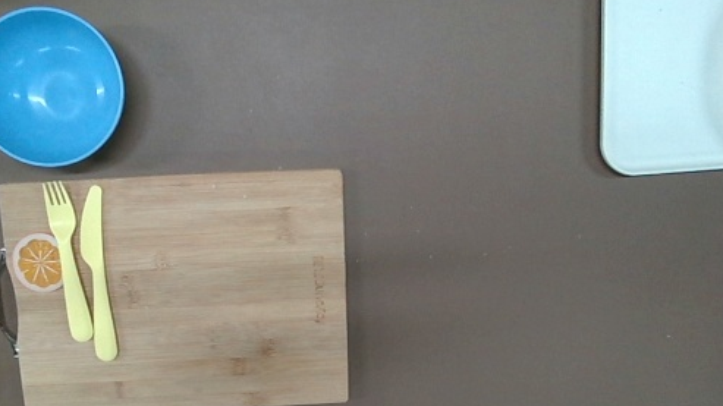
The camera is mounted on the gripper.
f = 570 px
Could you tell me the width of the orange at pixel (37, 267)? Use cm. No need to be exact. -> 4 cm
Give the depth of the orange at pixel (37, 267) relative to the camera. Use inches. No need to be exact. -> 22 in
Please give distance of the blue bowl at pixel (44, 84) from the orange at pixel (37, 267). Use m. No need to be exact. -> 0.17 m
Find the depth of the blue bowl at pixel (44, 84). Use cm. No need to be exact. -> 52 cm
